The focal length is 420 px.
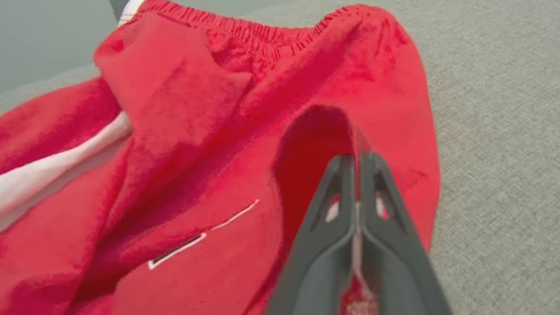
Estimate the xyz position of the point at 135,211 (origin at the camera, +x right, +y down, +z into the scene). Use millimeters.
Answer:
(-50, 19, 156)

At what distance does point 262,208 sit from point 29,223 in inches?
3.05

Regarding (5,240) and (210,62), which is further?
(210,62)

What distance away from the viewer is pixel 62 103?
0.191 metres

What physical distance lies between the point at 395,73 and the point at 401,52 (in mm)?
17

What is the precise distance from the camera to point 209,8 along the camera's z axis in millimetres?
647

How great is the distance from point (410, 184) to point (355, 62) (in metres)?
0.083

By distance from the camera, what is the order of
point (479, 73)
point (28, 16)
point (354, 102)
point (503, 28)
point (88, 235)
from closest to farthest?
point (88, 235), point (354, 102), point (479, 73), point (503, 28), point (28, 16)

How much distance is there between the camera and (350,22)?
0.222 metres

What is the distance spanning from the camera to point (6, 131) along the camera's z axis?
0.188 metres

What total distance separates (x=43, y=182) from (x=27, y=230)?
22mm

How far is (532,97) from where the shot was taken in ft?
0.748

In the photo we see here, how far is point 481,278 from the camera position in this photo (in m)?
0.153

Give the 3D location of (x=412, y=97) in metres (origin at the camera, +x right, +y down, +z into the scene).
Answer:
(0.066, -0.030, 0.202)

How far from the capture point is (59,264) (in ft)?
0.444

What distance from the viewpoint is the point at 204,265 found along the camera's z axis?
14.0 cm

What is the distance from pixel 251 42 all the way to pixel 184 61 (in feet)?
0.228

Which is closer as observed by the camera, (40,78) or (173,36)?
(173,36)

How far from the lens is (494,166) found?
7.55 inches

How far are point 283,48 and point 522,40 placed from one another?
0.582 feet

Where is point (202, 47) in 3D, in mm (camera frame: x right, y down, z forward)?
(-33, -47, 186)

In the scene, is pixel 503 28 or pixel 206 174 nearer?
pixel 206 174

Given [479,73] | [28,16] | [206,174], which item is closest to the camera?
[206,174]
